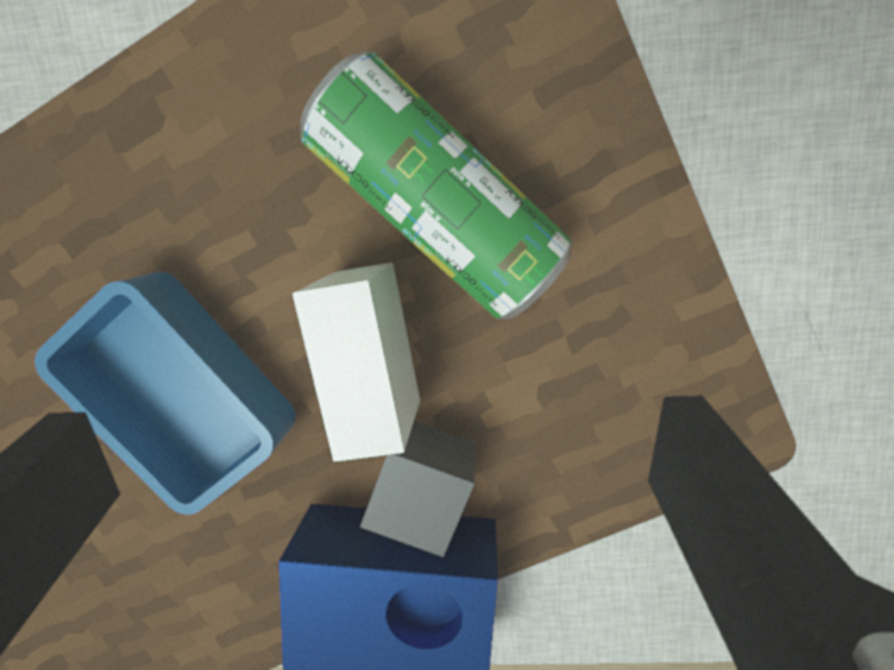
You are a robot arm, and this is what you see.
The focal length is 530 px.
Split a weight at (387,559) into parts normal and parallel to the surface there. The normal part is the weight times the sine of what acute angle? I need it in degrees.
0°.

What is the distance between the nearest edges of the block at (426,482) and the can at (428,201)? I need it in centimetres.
8.2 centimetres.

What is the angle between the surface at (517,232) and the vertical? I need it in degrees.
63°.

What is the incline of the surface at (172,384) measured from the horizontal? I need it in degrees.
0°.

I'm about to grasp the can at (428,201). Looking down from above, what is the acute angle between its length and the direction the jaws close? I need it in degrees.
44°.

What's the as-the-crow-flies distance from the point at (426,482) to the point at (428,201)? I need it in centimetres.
14.1 centimetres.

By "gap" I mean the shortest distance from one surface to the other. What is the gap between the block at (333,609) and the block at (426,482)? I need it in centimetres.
0.5 centimetres.

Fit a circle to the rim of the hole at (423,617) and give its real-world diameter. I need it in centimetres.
4.2 centimetres.

